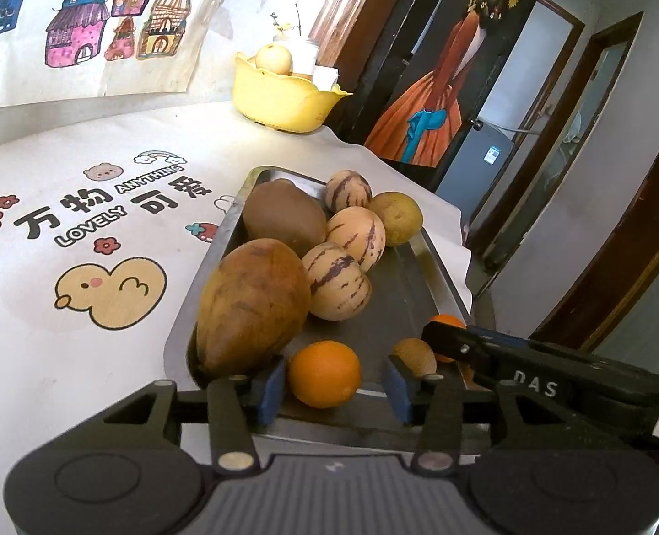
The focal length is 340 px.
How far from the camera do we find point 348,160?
536mm

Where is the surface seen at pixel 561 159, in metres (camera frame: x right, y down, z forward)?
(1.579, -0.758, 1.834)

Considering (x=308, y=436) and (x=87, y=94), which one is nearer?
(x=308, y=436)

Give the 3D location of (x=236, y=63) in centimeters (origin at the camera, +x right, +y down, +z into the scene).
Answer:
(-14.8, -32.6, 45.6)

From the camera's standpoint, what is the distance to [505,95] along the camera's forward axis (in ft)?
6.30

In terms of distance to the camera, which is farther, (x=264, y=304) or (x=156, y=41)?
(x=156, y=41)

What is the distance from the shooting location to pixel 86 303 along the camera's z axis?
5.70 inches

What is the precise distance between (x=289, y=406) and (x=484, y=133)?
1935 mm

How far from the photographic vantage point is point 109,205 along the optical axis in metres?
0.21

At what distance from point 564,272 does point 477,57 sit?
86.1 centimetres

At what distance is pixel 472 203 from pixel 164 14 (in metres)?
1.93

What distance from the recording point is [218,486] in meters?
0.05

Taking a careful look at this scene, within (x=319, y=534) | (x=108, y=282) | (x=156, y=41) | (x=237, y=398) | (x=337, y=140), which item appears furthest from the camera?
(x=337, y=140)

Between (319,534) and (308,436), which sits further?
(308,436)

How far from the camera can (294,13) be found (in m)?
0.51

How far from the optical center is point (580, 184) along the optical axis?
114.3cm

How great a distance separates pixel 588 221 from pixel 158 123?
132.3 cm

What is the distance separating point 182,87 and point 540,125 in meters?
2.36

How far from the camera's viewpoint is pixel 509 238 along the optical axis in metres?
2.17

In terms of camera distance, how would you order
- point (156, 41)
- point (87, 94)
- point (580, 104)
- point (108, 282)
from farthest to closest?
point (580, 104) > point (156, 41) > point (87, 94) > point (108, 282)

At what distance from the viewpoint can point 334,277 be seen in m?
0.19

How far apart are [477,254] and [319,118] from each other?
2.14m

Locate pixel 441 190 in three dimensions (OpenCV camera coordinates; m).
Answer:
(0.650, -0.449, 1.862)
